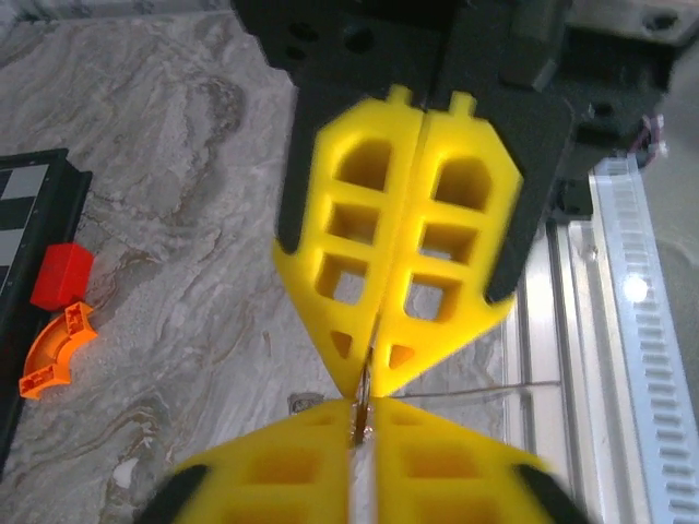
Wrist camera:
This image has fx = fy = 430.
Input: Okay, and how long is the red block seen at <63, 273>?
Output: Approximately 0.064 m
